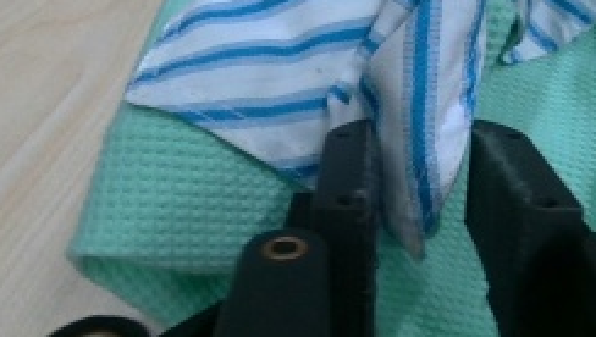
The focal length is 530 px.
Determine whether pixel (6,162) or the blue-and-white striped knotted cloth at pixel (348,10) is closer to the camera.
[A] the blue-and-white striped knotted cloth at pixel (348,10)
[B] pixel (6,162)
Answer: A
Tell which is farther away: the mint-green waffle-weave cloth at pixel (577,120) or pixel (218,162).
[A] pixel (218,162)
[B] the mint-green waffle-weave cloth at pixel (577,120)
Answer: B
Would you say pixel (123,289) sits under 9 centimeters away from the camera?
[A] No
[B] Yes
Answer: A
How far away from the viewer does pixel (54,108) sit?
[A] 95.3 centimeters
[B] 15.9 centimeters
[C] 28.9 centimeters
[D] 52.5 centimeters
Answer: B
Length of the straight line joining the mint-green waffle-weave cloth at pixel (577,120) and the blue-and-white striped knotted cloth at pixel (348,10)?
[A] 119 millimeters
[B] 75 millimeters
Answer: B
